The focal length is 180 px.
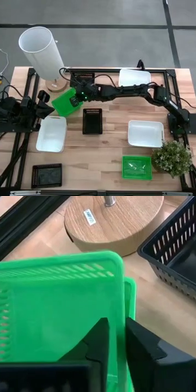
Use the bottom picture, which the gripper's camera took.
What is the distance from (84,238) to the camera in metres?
0.23

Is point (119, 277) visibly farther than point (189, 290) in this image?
No

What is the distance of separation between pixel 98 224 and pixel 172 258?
0.10 metres

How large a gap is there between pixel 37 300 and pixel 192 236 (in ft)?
0.63

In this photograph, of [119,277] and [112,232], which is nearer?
[119,277]

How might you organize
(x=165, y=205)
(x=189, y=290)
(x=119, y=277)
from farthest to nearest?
(x=165, y=205) > (x=189, y=290) > (x=119, y=277)

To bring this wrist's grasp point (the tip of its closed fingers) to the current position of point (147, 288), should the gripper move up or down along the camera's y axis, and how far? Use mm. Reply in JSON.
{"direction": "up", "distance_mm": 25}

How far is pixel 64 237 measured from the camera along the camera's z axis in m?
0.29

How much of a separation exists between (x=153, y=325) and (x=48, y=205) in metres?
0.28

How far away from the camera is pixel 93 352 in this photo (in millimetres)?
64

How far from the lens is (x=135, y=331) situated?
0.08m

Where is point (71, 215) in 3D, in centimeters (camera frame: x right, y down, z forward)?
(-3.8, -11.3, 25.5)

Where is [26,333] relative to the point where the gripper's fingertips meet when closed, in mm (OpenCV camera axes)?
(-73, 15, 42)

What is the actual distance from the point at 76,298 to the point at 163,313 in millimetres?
103

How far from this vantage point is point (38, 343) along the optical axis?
0.15 meters

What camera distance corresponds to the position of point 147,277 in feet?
0.70

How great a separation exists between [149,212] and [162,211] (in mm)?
16

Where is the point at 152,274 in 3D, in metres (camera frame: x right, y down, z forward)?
(0.065, -0.023, 0.212)

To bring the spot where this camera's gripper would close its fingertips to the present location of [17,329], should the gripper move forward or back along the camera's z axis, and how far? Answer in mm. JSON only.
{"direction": "forward", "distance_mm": 44}

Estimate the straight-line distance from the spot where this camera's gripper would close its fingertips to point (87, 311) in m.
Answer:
0.03

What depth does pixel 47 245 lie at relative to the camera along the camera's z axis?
0.958 feet

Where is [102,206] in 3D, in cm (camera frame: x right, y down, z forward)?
(0.6, -12.0, 24.1)

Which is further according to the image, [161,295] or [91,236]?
[91,236]

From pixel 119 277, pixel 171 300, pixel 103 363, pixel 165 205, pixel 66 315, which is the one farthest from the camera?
pixel 165 205

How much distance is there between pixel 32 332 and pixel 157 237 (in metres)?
0.15

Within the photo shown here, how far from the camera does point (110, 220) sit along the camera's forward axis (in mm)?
226

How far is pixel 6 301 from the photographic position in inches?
5.91
